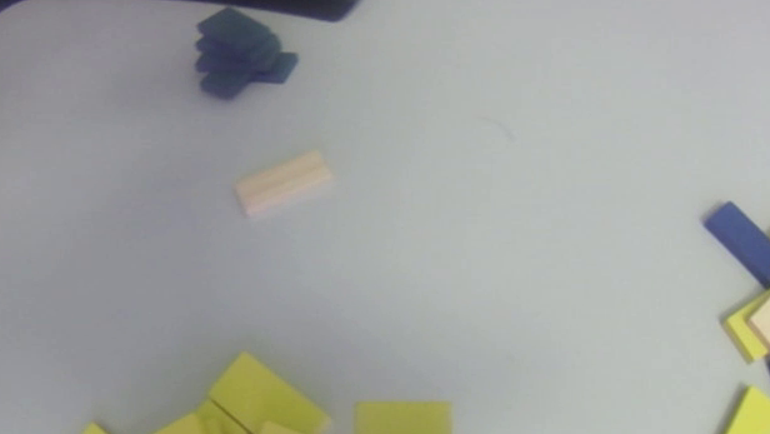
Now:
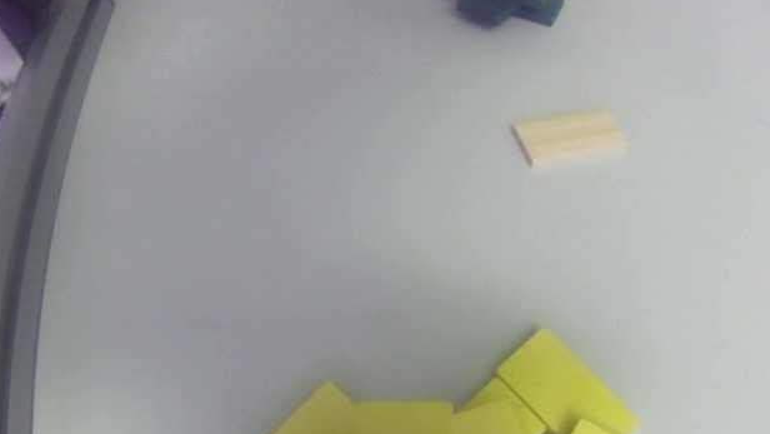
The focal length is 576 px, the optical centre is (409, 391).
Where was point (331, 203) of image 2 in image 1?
[98, 280]
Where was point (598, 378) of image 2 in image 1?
[296, 385]
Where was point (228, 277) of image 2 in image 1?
[30, 352]
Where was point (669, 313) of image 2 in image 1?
[363, 316]
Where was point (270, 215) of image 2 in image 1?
[57, 298]
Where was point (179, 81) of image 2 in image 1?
out of view
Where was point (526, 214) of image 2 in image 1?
[240, 258]
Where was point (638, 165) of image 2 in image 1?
[343, 191]
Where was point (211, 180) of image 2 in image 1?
[19, 276]
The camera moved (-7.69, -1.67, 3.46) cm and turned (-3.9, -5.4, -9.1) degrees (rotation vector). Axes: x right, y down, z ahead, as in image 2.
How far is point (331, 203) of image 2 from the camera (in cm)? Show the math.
Match in image 1: (98, 280)
Lens distortion: too large to triangulate
Depth ≈ 19.3 cm
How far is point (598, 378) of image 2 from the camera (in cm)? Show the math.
Match in image 1: (296, 385)
Lens distortion: small
Without the rotation = (296, 385) rotated by (3.9, 5.4, 9.1) degrees = (356, 333)
Shift in x = 356 - 598 = -242 px
Pixels from centre = 356 - 409 = -53 px
Depth = (focal length * move right - pixels from centre * move ahead) / shift = (576 * (-7.69) - (-53) * 3.46) / (-242) = (-4429.44 - (-183.38)) / (-242) = -4246.06 / (-242) = 17.5 cm
